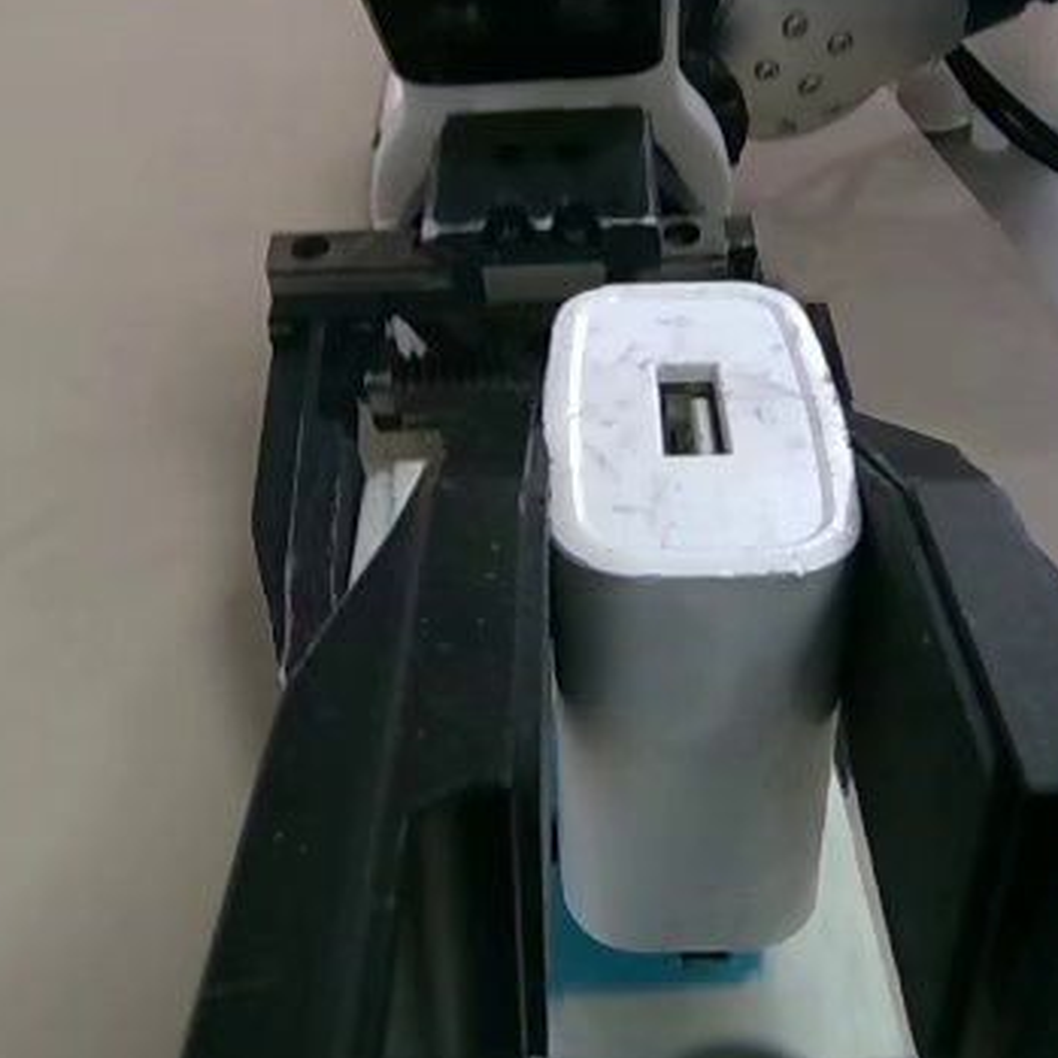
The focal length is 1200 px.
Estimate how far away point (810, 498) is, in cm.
8.6
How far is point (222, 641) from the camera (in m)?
0.207
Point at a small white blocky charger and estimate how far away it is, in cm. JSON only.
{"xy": [695, 610], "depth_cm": 8.2}
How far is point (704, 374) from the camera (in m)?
0.101
